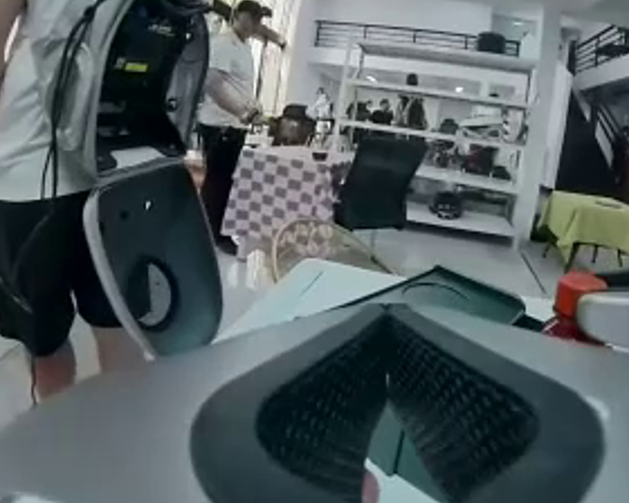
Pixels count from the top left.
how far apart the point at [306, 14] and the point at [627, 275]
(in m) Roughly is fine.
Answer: Close to 6.22 meters.
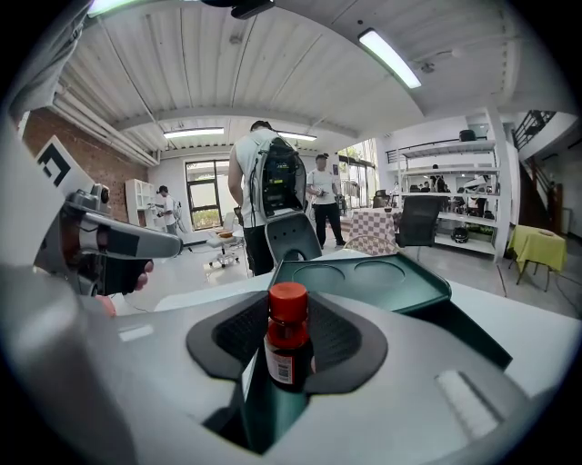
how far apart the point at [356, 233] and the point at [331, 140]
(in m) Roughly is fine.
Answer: Close to 3.71 meters.
